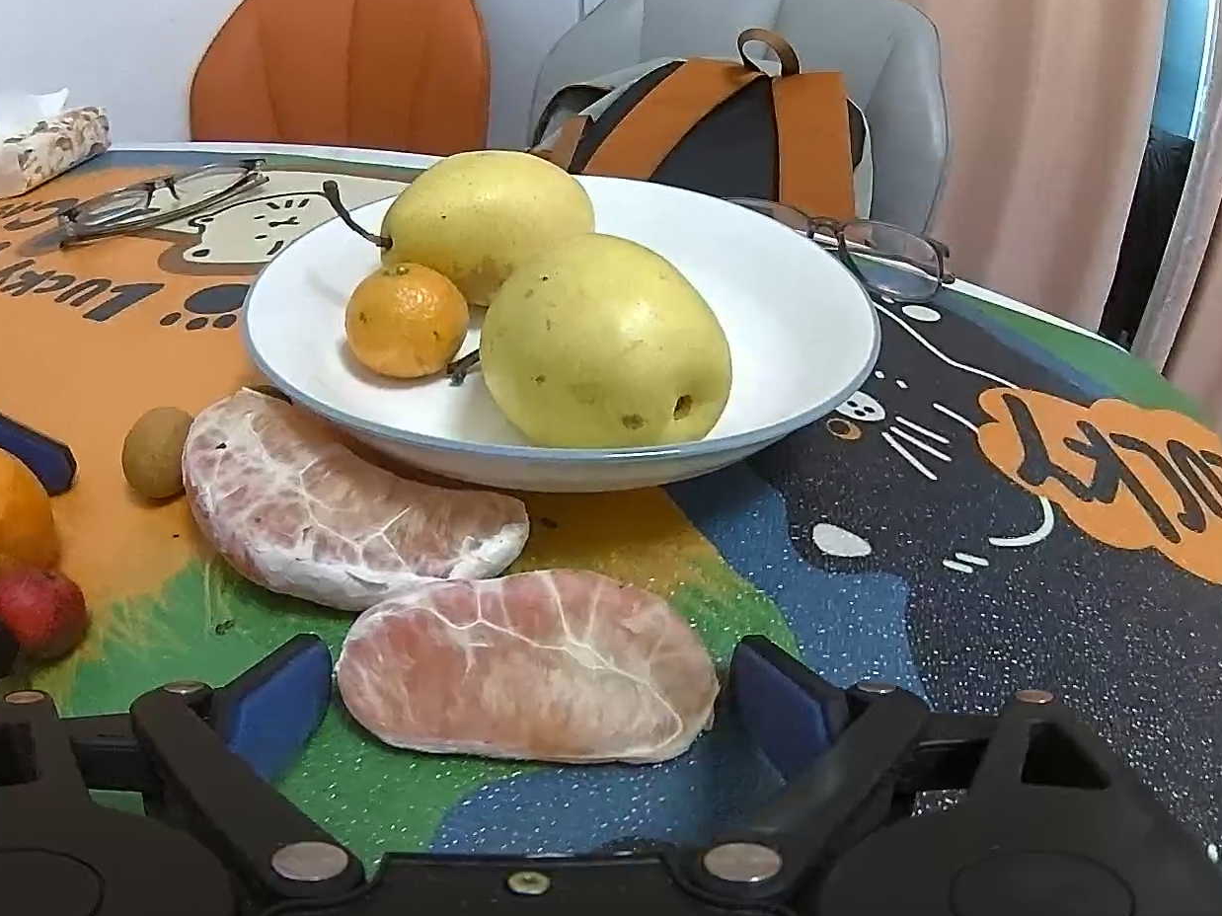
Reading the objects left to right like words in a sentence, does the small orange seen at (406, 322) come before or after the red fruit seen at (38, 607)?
after

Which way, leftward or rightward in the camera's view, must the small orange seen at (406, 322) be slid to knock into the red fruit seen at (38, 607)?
leftward

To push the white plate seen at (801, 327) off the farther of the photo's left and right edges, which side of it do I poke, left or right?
right

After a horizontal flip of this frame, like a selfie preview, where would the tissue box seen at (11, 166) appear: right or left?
right

